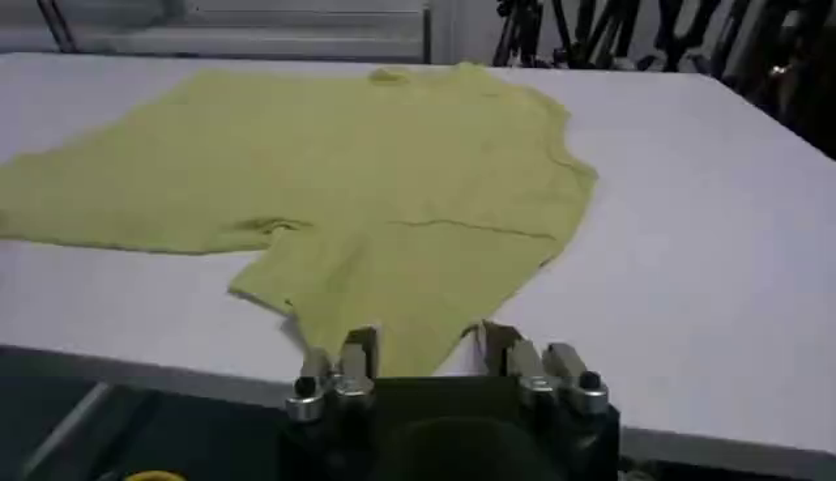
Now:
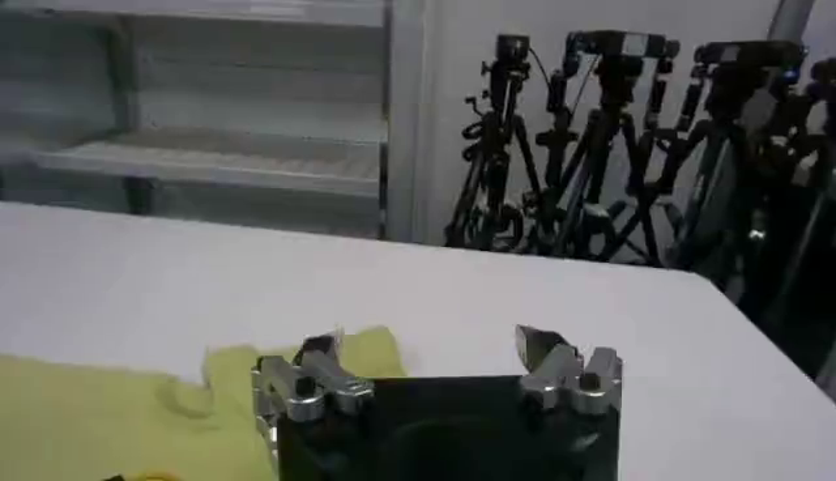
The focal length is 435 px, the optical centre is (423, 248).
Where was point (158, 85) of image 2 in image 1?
out of view
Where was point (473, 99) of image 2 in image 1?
out of view
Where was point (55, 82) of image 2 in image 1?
out of view
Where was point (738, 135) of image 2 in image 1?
out of view
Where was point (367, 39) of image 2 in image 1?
out of view
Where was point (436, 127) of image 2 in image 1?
out of view
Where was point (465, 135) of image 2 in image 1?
out of view
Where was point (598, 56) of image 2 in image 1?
out of view
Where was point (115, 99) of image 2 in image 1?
out of view
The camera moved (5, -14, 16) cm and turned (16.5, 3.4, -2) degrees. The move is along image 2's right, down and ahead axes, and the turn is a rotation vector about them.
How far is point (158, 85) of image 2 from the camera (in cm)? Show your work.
Same point in image 1: out of view, so can't triangulate
Depth: about 134.9 cm
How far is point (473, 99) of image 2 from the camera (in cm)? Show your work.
Same point in image 1: out of view, so can't triangulate
Depth: about 110.4 cm
